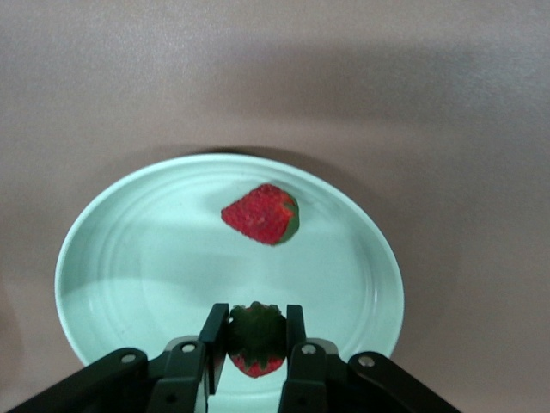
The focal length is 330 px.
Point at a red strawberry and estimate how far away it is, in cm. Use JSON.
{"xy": [264, 214], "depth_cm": 16.4}
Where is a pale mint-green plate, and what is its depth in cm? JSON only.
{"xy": [149, 255], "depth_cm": 20.1}
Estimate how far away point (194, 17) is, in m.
0.155
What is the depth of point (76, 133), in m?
0.176
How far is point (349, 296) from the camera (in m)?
0.210
